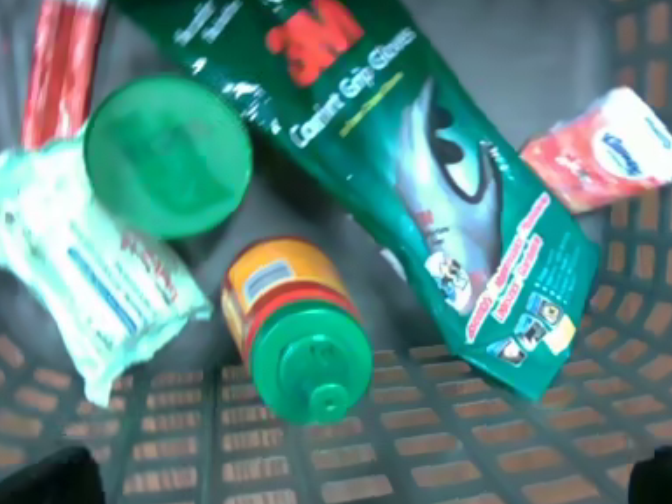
(1) Depth reading at the surface at (618, 16) (centimeters)? A rough figure will do.
Solution: 33
(2) Determine whether the surface at (160, 454) is positioned farther from the camera than the surface at (555, 37). Write 1 for yes and 0 for no.
Solution: 0
(3) Give the depth of the surface at (336, 368) relative to the camera. (Unit: centimeters) A rough figure will do.
Solution: 18
(4) Is the surface at (459, 76) less than 20cm from the camera? Write 1 for yes and 0 for no.
Solution: 0
